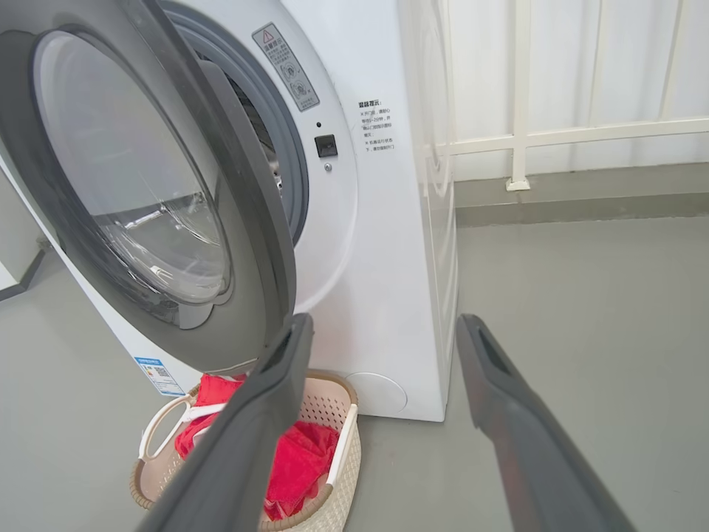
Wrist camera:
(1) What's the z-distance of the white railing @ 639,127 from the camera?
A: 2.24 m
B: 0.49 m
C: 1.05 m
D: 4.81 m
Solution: C
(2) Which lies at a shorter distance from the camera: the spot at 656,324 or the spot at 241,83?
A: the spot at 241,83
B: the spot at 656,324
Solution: A
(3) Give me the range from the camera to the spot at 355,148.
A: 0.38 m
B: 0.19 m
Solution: A
